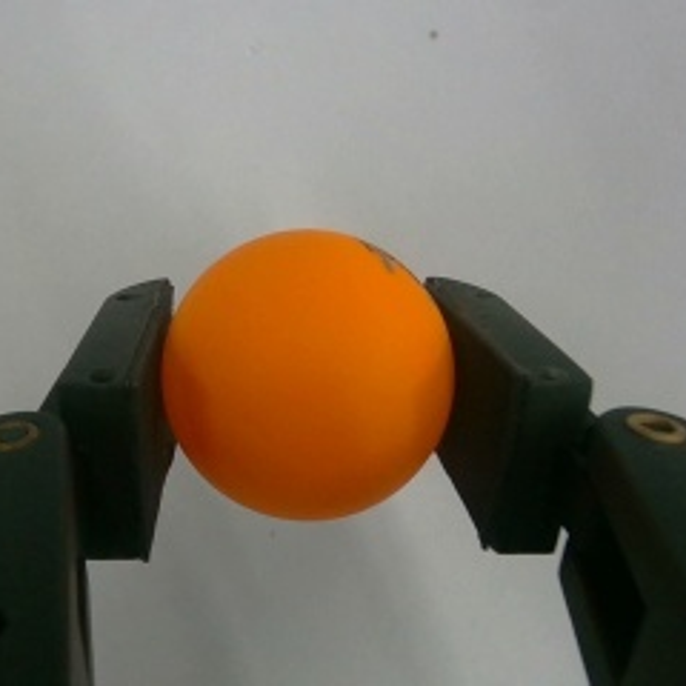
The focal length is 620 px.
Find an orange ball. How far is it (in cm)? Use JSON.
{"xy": [310, 370], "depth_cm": 8.4}
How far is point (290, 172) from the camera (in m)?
0.18
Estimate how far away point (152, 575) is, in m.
0.18
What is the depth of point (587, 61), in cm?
17.4
